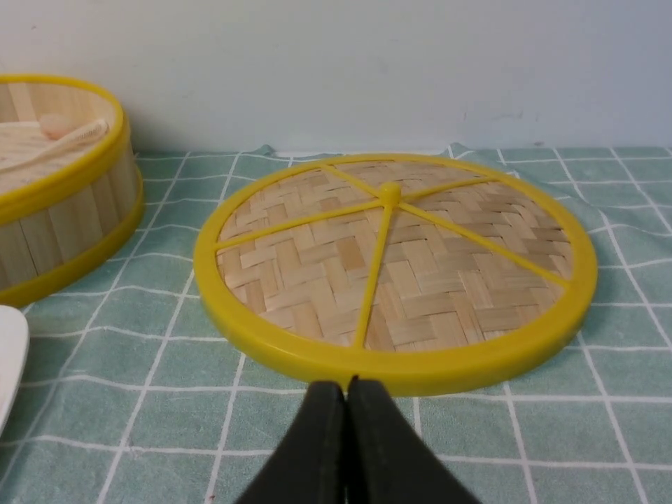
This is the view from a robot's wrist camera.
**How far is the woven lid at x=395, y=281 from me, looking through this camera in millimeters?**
371 mm

